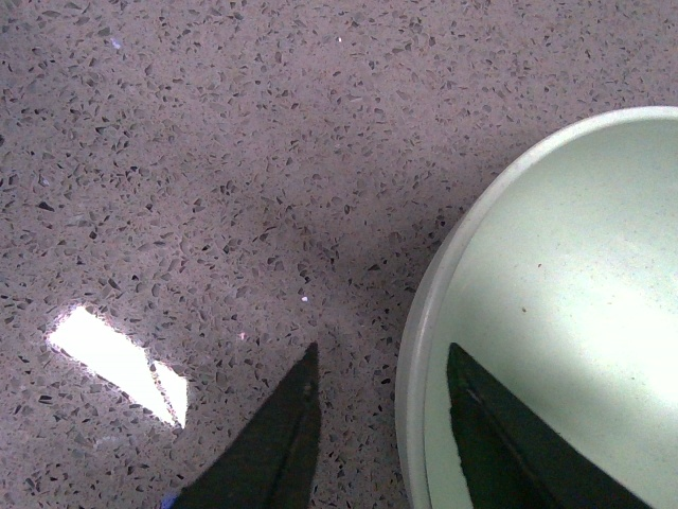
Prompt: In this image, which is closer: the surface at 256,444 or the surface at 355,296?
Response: the surface at 256,444

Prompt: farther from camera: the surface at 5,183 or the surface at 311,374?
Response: the surface at 5,183

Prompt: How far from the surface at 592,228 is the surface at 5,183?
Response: 17 centimetres

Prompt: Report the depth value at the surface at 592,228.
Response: 13 centimetres

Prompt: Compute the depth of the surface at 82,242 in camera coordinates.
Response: 12 centimetres

